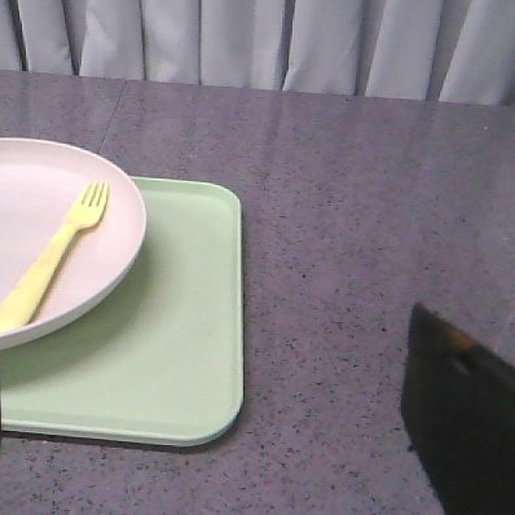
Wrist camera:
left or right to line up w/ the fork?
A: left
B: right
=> A
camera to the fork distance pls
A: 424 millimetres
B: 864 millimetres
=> A
